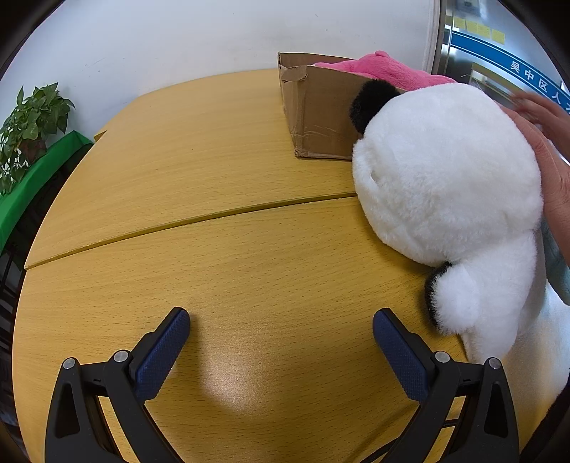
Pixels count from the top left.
Query: Compute the depth of the wooden table at [214, 178] in camera coordinates.
(A) 9 cm
(B) 19 cm
Result: (B) 19 cm
Query: What is the depth value of the pink plush at [385, 69]?
(A) 23 cm
(B) 5 cm
(C) 8 cm
(D) 14 cm
Result: (A) 23 cm
Query: Tell me the distance from the camera to the cardboard box at [317, 114].
(A) 27 cm
(B) 6 cm
(C) 10 cm
(D) 17 cm
Result: (D) 17 cm
Query: How far back from the lens is the point at [315, 83]?
(A) 7 cm
(B) 14 cm
Result: (B) 14 cm
